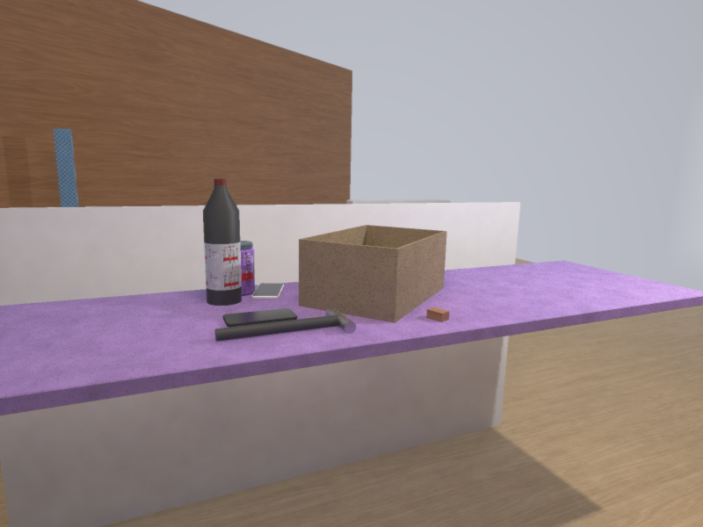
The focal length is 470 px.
<question>Camera distance of the block near x=438, y=314 in feet? Number only.</question>
<answer>3.6</answer>
<question>Depth of the bottle near x=222, y=247 from the viewer in feet? Number only.</question>
<answer>3.8</answer>
<question>Depth reading at the phone near x=268, y=291 in feet? Number only.</question>
<answer>4.2</answer>
<question>What distance separates point x=218, y=253 from the camera in feet? Number only.</question>
<answer>3.8</answer>
